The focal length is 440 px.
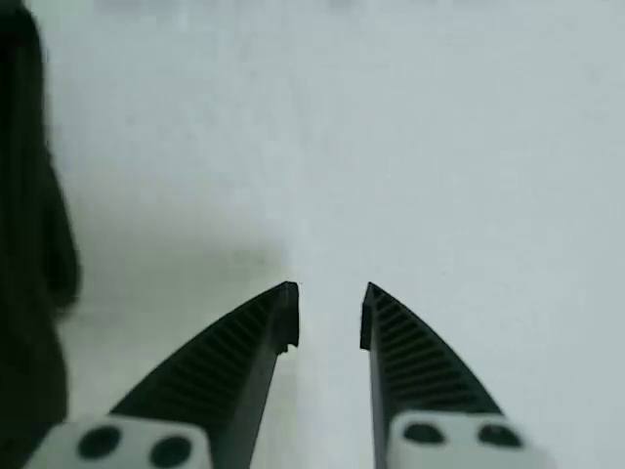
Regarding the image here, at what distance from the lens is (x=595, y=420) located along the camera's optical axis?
0.653 feet

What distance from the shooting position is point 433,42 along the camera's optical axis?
184 mm

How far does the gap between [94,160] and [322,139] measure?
0.287 feet

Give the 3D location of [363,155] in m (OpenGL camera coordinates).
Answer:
(0.017, 0.032, -0.181)

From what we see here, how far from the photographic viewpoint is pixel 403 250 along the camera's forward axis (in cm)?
18.4

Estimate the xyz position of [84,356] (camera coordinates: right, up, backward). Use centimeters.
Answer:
(-9.0, -4.6, -16.8)

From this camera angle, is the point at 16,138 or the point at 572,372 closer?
the point at 16,138

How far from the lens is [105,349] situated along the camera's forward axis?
16.9cm

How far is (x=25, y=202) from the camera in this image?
16.1cm

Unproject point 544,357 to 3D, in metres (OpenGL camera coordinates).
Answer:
(0.098, -0.054, -0.194)

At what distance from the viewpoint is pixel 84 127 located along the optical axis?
16.6 centimetres

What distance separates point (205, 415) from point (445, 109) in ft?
0.50

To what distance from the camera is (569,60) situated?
0.19 m

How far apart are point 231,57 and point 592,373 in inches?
8.10

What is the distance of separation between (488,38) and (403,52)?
38 millimetres

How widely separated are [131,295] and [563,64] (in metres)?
0.20

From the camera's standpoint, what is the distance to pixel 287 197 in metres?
0.18

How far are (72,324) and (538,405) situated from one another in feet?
0.64

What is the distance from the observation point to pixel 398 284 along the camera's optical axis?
0.604ft
